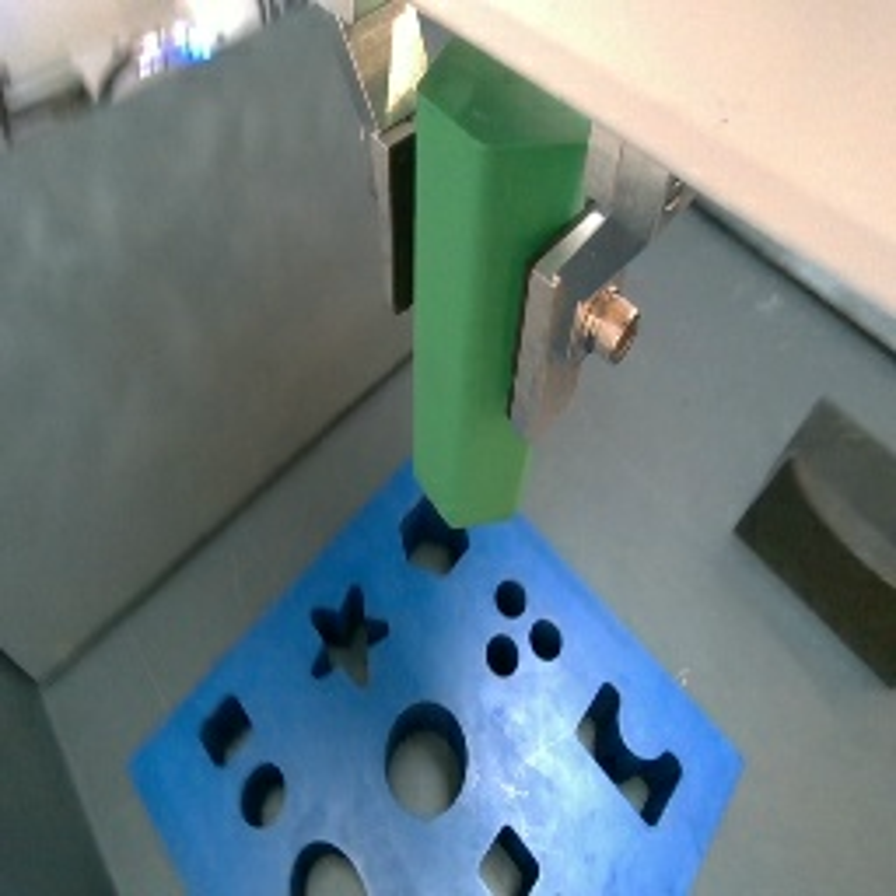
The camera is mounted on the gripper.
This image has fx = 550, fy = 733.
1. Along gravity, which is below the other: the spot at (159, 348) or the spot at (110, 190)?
The spot at (159, 348)
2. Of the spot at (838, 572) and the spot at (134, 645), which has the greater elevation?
The spot at (838, 572)
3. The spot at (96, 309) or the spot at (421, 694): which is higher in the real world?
The spot at (96, 309)
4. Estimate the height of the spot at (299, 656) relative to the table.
Around 49 mm
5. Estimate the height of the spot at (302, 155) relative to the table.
Around 111 mm
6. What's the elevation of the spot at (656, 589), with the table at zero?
Around 0 mm
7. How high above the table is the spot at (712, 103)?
Around 318 mm
